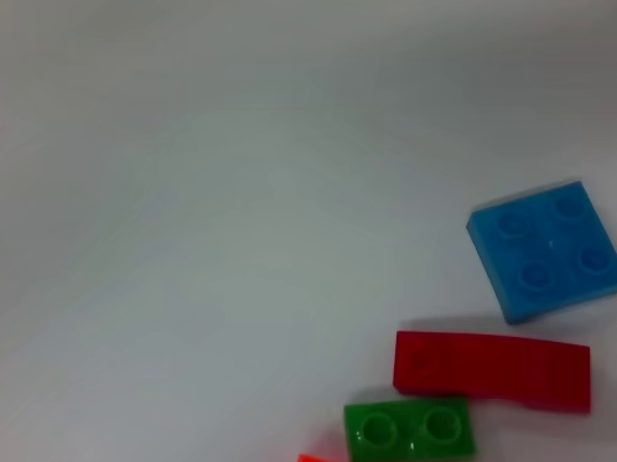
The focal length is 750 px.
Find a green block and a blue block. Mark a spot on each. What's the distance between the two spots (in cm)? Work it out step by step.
Green block: pixel (421, 430), depth ≈ 19.5 cm
Blue block: pixel (545, 250), depth ≈ 20.7 cm
Gap in the image plane ≈ 5.9 cm
Depth gap = 20.7 - 19.5 = 1.2 cm
Straight-line distance = sqrt(gap in the image plane^2 + depth gap^2) = sqrt(5.9^2 + 1.2^2) = 6.0 cm
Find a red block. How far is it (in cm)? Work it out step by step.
Location: (543, 374)
Opposite edges: (491, 397), (498, 336)
Size in pixels = sqrt((498 - 491)^2 + (397 - 336)^2) = 61 px
Real size ≈ 1.6 cm
Distance from the camera = focal length * real size / size in pixels = 750 * 1.6 / 61 = 19.7 cm
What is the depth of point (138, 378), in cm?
22.1
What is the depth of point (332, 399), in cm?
21.1
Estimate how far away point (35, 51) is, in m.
0.266
